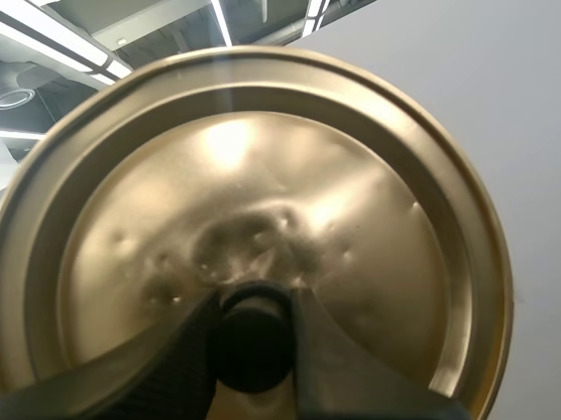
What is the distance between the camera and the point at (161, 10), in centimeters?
253
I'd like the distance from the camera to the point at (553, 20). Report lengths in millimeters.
368
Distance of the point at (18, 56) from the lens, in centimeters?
188
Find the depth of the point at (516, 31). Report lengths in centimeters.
37
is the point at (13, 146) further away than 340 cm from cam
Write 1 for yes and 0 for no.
0
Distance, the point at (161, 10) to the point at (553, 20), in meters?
2.64
